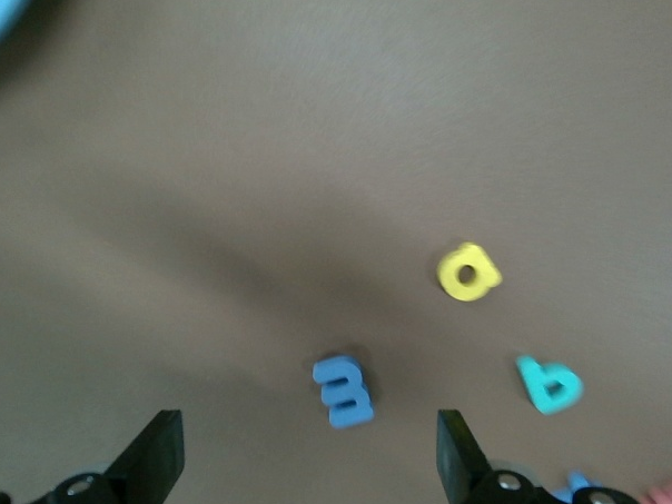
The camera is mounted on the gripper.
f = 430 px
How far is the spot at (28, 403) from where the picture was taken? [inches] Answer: ~9.0 in
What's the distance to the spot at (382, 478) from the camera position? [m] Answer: ~0.241 m
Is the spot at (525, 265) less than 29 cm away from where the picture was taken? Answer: Yes
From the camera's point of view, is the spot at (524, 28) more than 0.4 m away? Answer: No
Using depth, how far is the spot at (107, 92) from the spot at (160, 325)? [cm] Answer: ~11.2 cm
